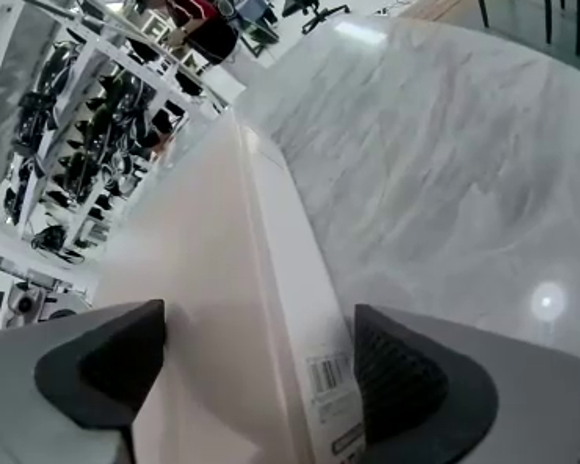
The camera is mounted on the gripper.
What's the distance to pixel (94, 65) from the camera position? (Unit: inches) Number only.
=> 34.2
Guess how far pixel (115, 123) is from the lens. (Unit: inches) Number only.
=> 40.8
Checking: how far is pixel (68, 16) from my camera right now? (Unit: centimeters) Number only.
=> 45.9
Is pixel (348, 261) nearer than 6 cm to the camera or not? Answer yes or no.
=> No.
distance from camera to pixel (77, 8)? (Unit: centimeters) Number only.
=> 69.5
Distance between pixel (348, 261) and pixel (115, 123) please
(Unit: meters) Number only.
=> 1.509
